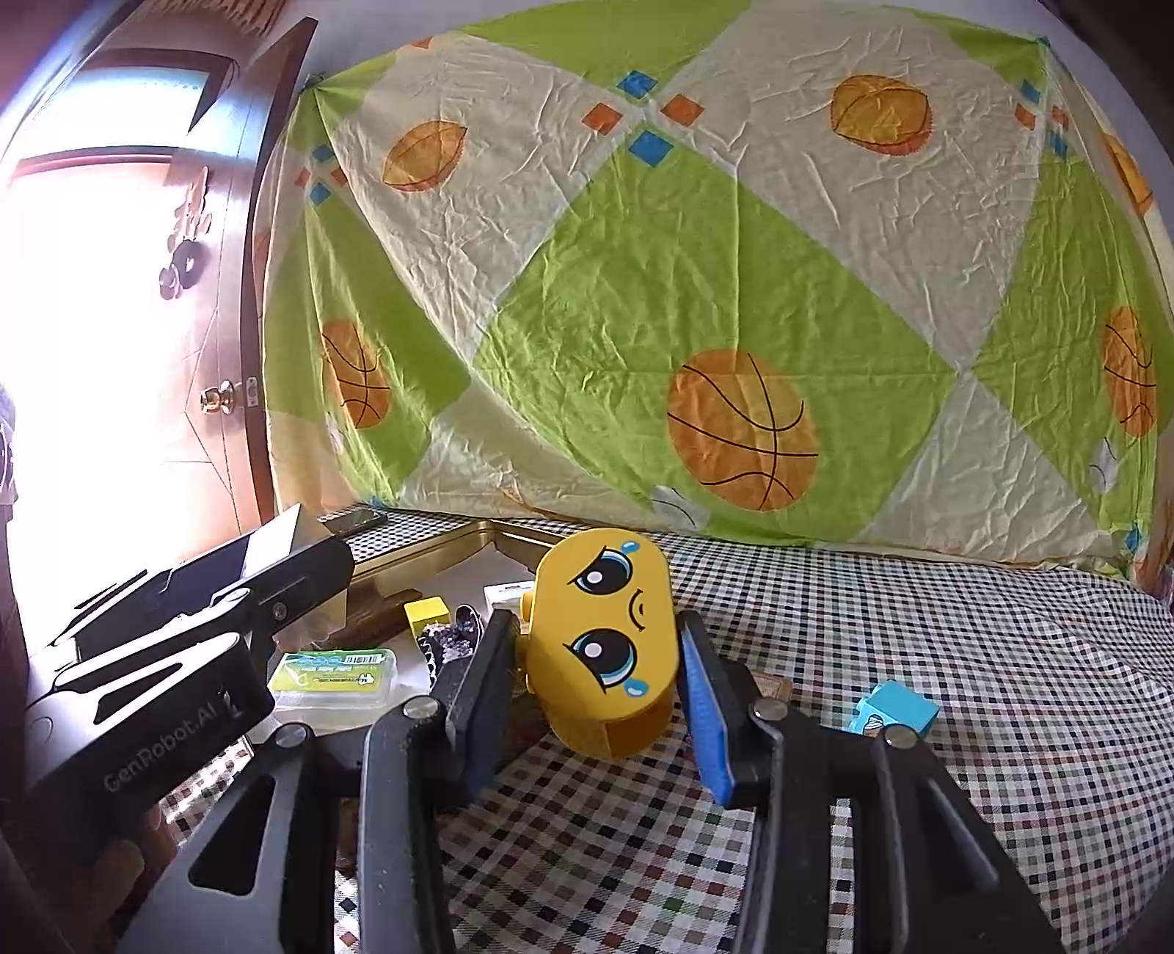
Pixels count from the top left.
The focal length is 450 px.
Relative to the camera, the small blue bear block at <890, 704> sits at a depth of 18.2 centimeters.
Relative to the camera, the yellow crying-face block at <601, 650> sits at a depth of 10.6 centimeters.
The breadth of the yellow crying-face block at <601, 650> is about 3.7 centimeters.
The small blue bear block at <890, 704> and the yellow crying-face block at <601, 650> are 18.5 centimeters apart.
